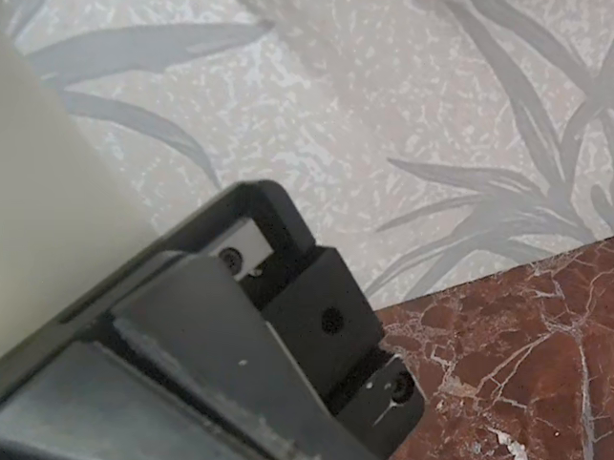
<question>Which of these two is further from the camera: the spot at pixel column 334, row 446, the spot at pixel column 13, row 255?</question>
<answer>Farther: the spot at pixel column 13, row 255</answer>
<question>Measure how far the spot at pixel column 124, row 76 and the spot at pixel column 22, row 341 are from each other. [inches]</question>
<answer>It's about 19.8 in.</answer>
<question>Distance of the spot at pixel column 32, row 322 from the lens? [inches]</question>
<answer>I'd estimate 5.7 in.</answer>
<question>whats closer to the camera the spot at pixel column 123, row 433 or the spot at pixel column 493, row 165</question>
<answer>The spot at pixel column 123, row 433, I think.</answer>
